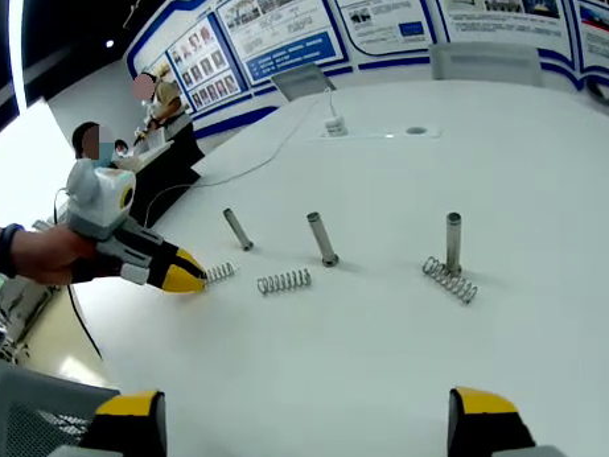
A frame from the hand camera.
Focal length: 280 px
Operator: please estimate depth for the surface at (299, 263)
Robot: approx. 29.1 centimeters
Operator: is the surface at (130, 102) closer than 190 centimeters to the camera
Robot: no
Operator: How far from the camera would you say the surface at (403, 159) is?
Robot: approx. 40.3 centimeters
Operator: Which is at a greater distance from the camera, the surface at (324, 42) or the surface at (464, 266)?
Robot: the surface at (324, 42)
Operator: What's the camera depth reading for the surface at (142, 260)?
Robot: approx. 25.9 centimeters
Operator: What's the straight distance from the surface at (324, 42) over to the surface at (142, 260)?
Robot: approx. 244.0 centimeters
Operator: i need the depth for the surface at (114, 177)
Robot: approx. 23.5 centimeters
